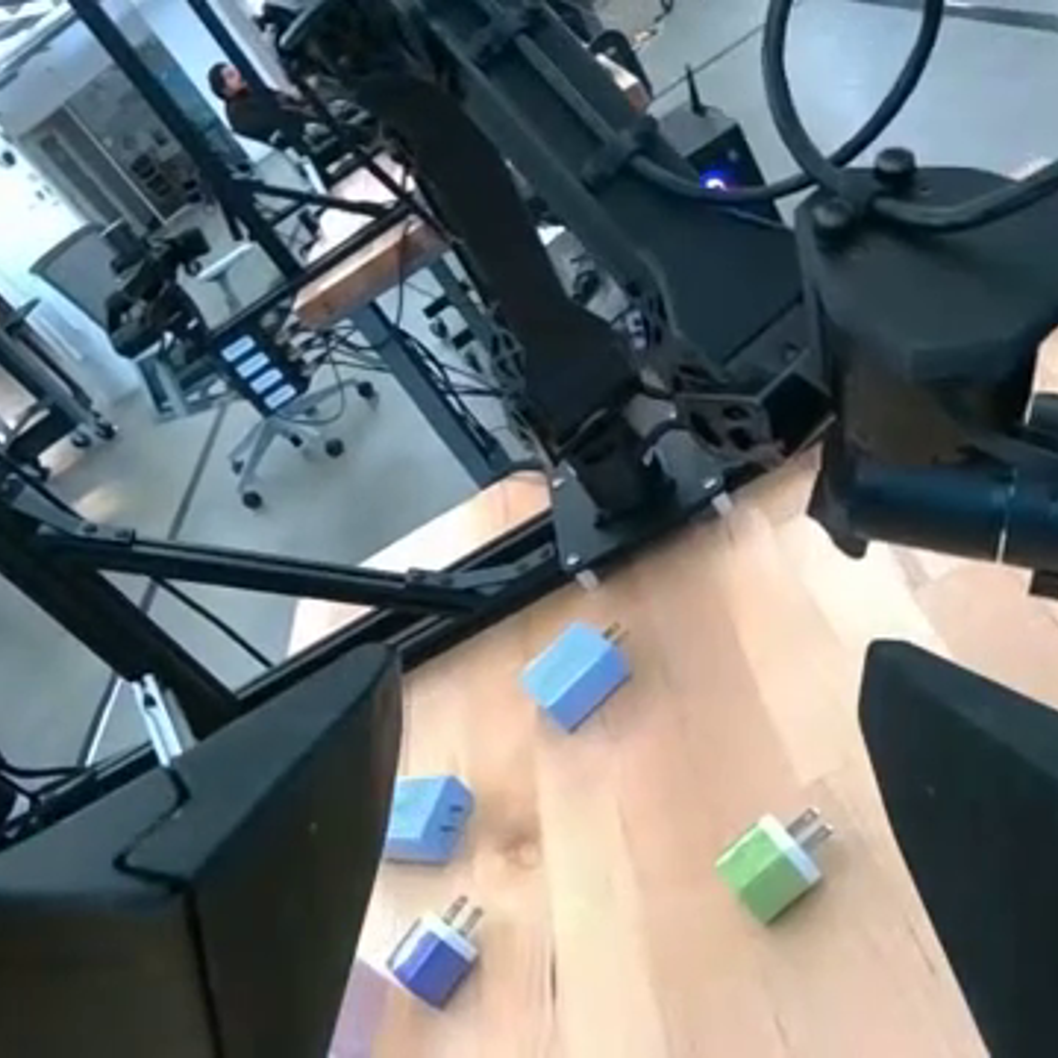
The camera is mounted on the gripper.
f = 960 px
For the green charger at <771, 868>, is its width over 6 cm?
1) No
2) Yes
1) No
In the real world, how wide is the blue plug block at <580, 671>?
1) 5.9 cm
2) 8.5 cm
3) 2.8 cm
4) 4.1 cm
1) 5.9 cm
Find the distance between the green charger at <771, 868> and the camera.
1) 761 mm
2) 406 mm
2) 406 mm
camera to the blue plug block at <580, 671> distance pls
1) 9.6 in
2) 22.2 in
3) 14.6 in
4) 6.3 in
2) 22.2 in
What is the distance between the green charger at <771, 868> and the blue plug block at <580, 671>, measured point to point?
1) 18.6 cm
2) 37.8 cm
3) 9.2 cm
1) 18.6 cm
